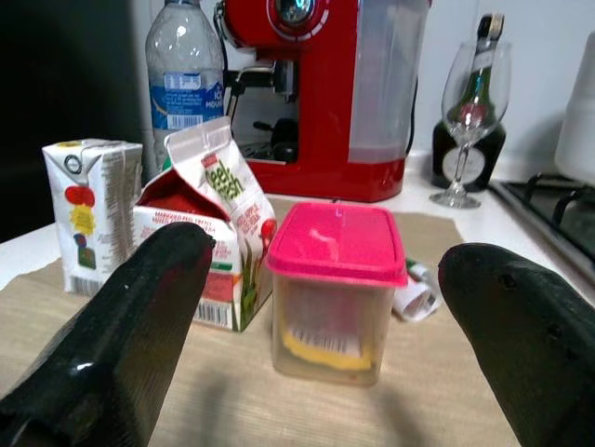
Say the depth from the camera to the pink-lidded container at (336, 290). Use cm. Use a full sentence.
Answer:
From the lens, the pink-lidded container at (336, 290) is about 16 centimeters away.
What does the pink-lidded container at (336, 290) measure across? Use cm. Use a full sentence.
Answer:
The real width of the pink-lidded container at (336, 290) is roughly 5 centimeters.
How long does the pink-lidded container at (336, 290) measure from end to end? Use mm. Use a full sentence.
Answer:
The estimated length of the pink-lidded container at (336, 290) is 97 millimeters.
